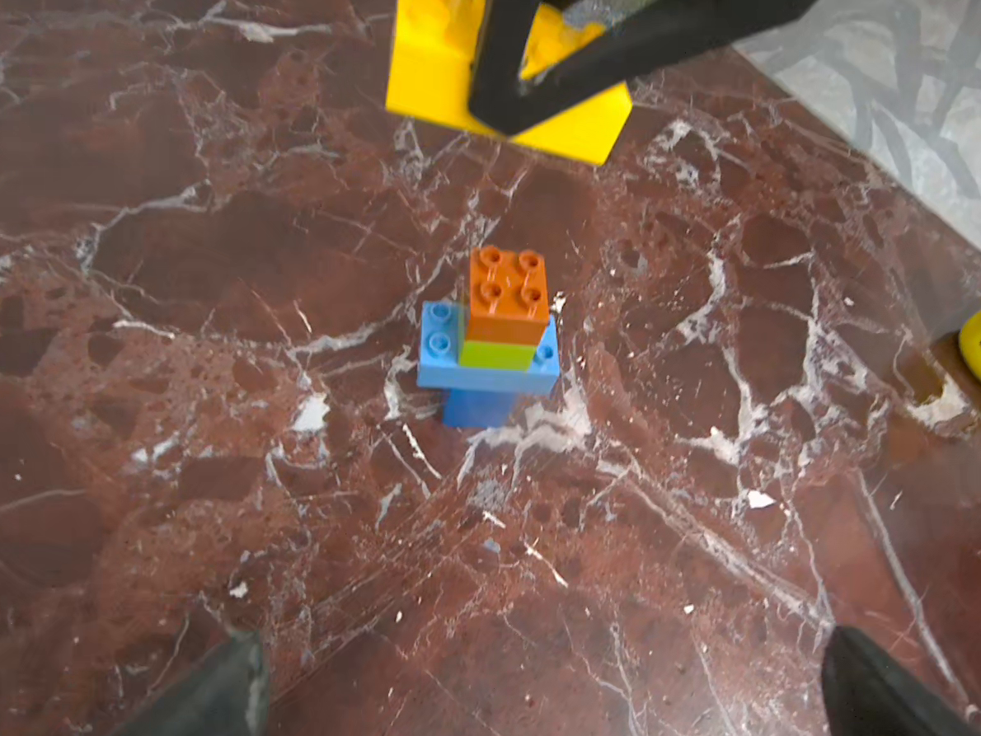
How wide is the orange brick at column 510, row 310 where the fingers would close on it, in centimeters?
3.2 cm
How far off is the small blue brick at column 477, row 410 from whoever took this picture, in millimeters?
280 mm
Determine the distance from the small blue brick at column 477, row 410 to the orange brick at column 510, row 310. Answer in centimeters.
7.6 cm
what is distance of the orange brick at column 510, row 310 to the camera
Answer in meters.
0.221 m
